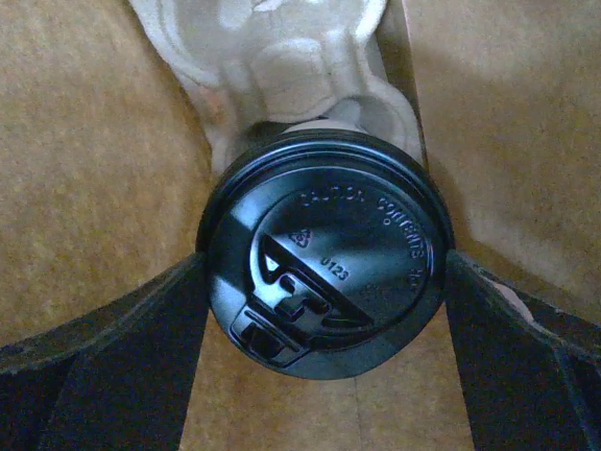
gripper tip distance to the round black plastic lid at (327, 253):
14mm
